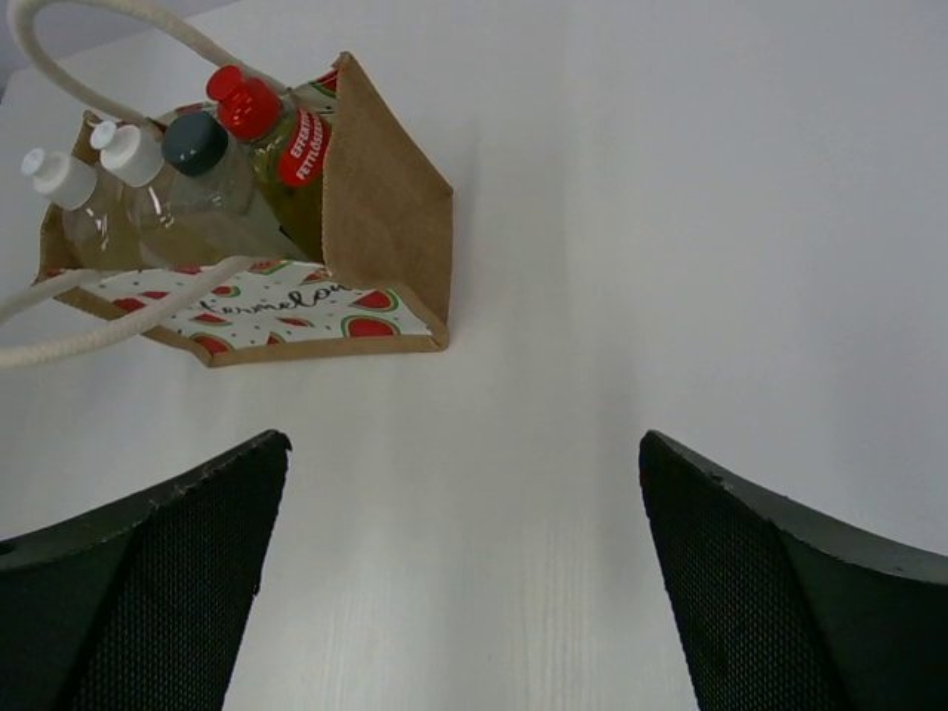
> fingertips to the bag at (376, 296) under 0.4 m?
[A] No [B] Yes
[B] Yes
> Please estimate how far the red cap at (248, 104) lies ahead of the gripper tips along its pointing axis.
[A] 0.116 m [B] 0.193 m
[B] 0.193 m
> Which way is the red cap at (248, 104) from the fingertips, left or right, and how far?
[A] left: 0.105 m [B] right: 0.105 m
[A] left: 0.105 m
